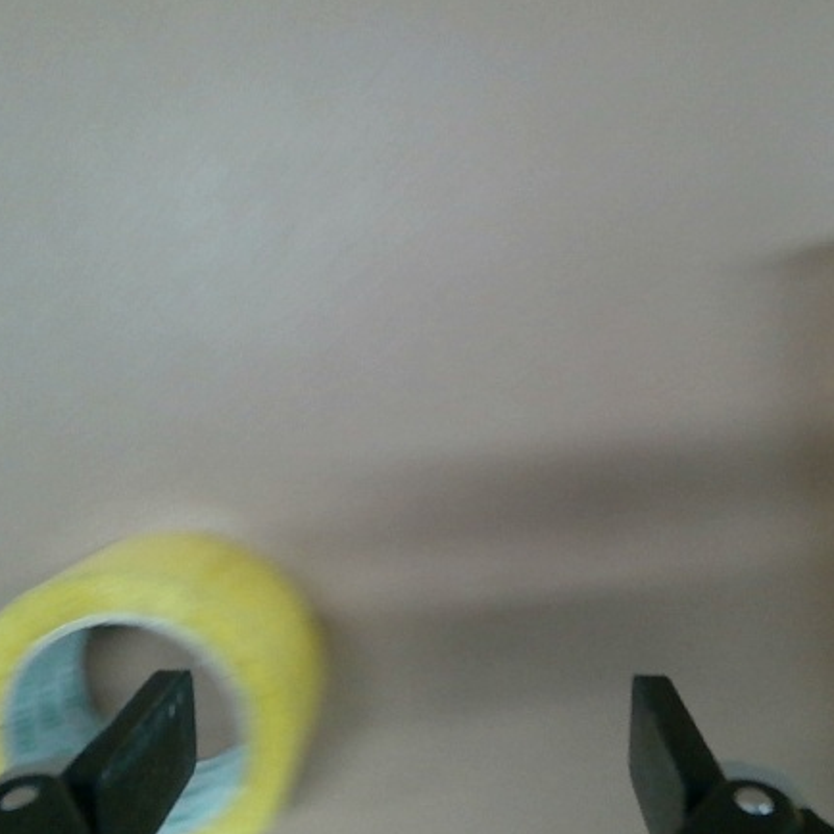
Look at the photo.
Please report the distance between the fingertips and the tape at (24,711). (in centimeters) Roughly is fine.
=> 16
